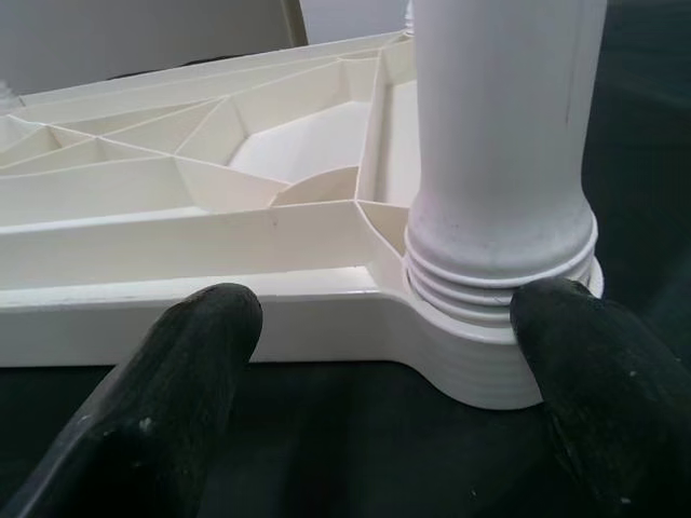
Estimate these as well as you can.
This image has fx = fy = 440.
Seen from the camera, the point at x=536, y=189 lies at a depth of 85 mm.
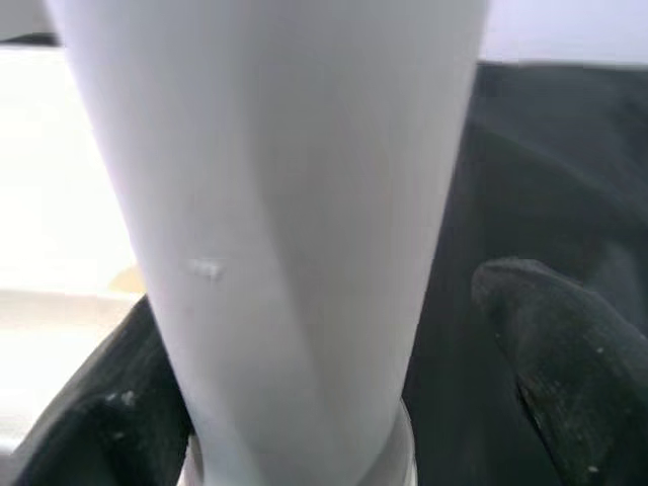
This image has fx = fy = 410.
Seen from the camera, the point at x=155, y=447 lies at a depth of 61 mm.
